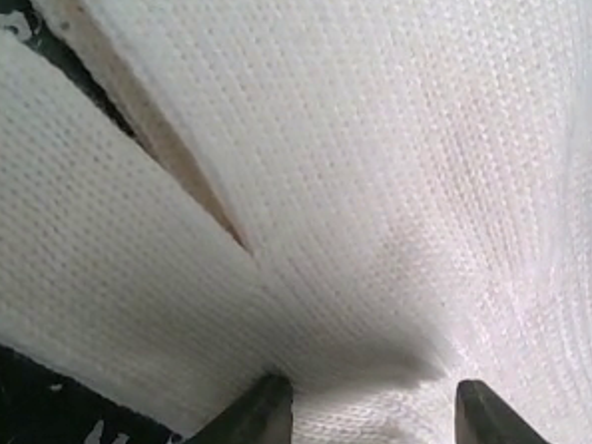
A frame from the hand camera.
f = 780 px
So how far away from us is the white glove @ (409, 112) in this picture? 0.137 metres
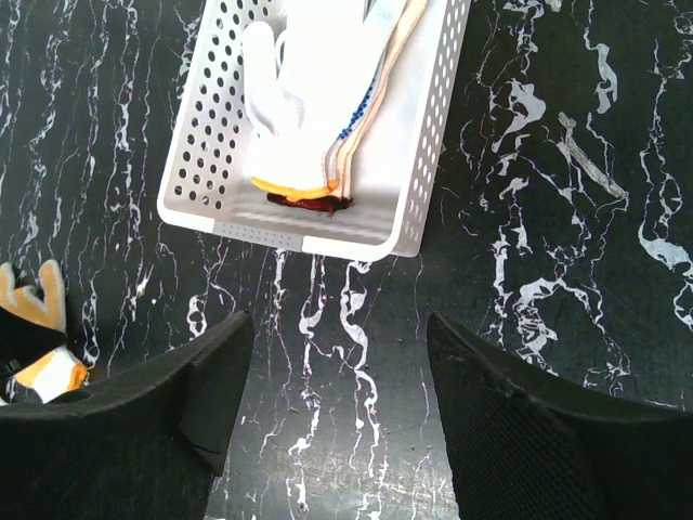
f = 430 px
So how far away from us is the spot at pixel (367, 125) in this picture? 0.353 metres
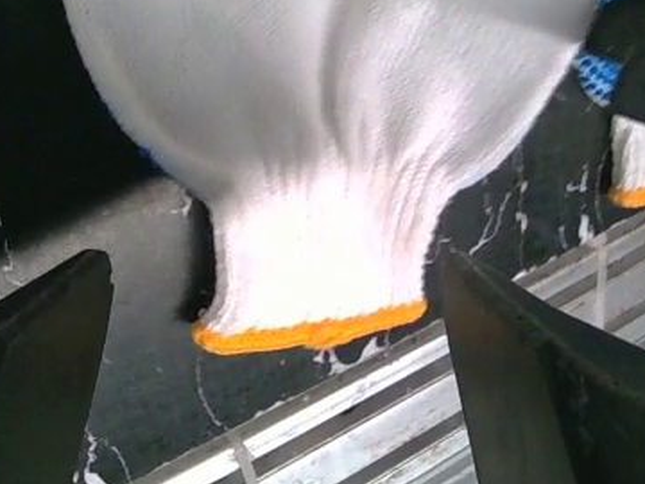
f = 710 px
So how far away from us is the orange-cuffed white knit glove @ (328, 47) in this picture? 0.168 metres
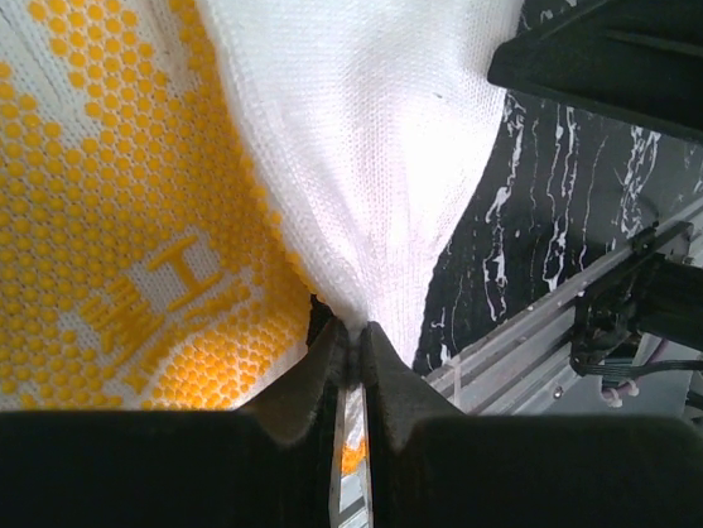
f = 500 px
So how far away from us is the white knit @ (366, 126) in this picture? 0.155 metres
